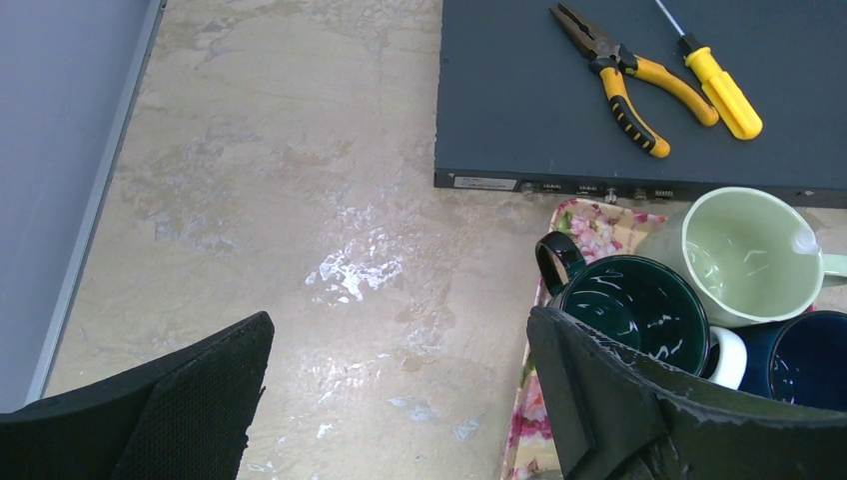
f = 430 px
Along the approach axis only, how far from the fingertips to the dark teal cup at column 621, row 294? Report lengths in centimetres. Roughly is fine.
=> 10 centimetres.
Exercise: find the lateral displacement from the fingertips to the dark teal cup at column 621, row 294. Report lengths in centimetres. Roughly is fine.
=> 15 centimetres right.
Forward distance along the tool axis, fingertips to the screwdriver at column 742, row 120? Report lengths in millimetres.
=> 208 millimetres.
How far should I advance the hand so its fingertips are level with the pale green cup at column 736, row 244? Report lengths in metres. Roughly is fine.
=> 0.13 metres.
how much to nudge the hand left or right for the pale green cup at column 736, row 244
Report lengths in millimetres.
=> 232 millimetres right.
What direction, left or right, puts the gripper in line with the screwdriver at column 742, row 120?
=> Right.
